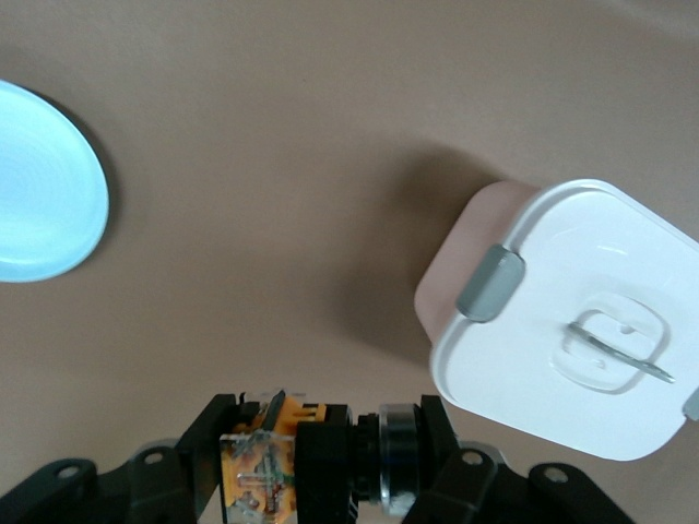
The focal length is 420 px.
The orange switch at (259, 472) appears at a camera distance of 130mm.
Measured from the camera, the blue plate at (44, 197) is 400mm away.
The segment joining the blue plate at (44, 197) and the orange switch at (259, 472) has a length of 400mm.
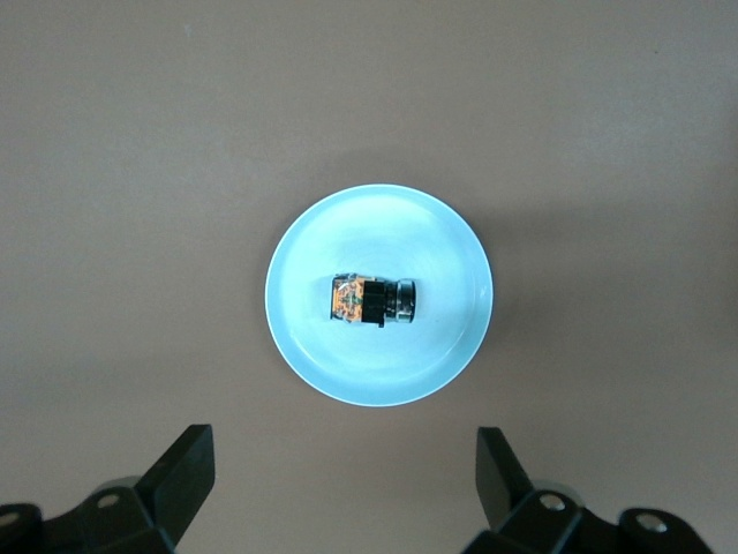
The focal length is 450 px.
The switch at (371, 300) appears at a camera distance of 350mm.
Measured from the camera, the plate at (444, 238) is 369mm away.
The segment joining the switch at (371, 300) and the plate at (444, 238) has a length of 81mm.
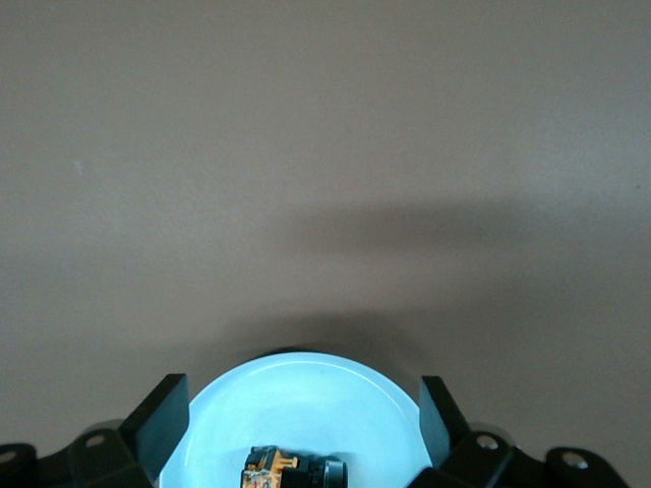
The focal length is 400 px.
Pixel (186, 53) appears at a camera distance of 251mm.
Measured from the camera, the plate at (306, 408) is 264mm away.
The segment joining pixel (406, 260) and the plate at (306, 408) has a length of 119mm.
